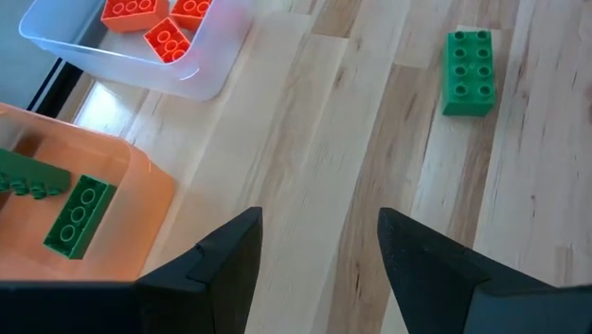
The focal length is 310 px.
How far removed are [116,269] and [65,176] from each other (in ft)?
0.419

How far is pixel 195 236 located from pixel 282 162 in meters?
0.091

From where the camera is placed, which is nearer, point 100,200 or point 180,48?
point 100,200

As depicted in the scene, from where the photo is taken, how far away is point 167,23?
0.981 ft

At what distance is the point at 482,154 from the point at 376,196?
0.083m

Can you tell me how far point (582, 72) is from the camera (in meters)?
0.227

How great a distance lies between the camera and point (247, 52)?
0.971 ft

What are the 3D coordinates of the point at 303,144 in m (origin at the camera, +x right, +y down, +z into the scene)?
(0.006, -0.018, 0.252)

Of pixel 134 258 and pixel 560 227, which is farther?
pixel 134 258

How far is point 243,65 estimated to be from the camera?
292 millimetres

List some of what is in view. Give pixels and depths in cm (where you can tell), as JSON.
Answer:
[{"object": "clear tub", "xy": [134, 34]}, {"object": "orange tub", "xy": [32, 222], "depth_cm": 28.0}, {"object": "green block", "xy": [468, 73], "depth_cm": 22.4}]

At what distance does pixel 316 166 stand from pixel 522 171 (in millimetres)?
146

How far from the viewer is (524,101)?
22.8cm

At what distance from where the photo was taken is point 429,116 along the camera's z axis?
0.784ft

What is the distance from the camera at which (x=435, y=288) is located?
72 mm

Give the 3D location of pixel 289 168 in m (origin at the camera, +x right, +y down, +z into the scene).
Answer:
(-0.005, 0.001, 0.248)

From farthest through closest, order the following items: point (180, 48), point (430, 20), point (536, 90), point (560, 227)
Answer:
point (180, 48) → point (430, 20) → point (536, 90) → point (560, 227)

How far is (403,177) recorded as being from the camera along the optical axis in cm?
22.7
